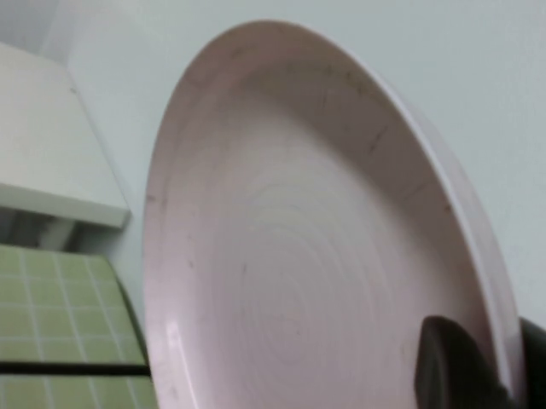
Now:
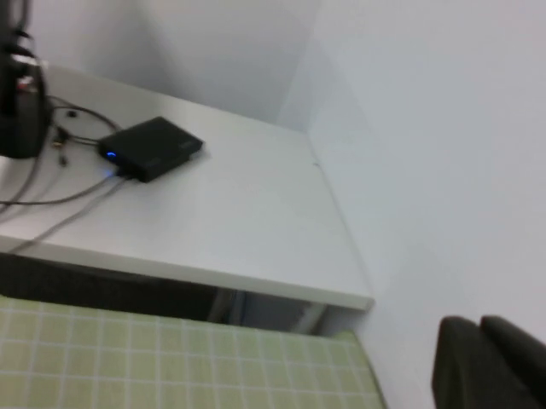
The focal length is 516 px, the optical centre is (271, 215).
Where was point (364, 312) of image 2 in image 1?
[119, 230]
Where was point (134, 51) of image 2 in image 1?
out of view
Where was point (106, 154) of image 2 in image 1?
out of view
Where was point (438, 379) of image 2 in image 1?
on the gripper
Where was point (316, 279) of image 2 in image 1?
[50, 183]
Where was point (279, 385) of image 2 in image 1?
out of view
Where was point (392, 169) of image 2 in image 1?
[147, 52]
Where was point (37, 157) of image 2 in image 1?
out of view
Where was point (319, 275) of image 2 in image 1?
[55, 179]
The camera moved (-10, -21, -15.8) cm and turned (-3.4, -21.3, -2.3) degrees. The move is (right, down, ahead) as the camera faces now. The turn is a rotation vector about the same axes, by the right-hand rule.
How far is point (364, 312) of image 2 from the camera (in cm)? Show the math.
In image 1: (119, 230)
Lens distortion: small
With the camera's turn undone = (119, 230) rotated by (3.4, 21.3, 2.3) degrees = (315, 197)
Shift in y = 197 - 312 = -115 px
Pixels from centre = 197 - 215 = -18 px
Depth = (focal length * move down - pixels from centre * move ahead) / shift = (516 * (-21) - (-18) * (-15.8)) / (-115) = (-10836 - 284.4) / (-115) = -11120.4 / (-115) = 96.7 cm
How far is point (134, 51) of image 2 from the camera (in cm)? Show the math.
In image 1: out of view, so can't triangulate
Depth by eye ≈ 140.1 cm
